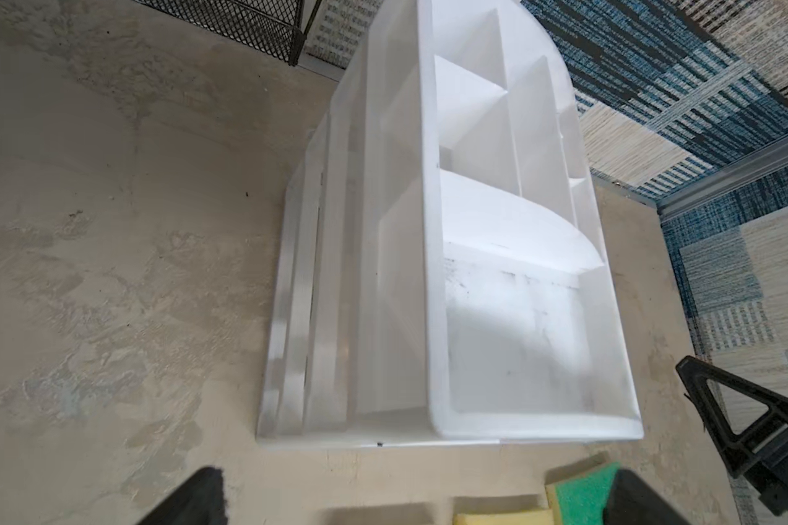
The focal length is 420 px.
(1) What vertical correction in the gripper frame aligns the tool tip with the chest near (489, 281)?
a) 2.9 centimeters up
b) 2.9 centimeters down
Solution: b)
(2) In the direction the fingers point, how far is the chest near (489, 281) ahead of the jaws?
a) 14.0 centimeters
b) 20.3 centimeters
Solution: a)
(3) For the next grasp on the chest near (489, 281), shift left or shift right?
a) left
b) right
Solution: b)
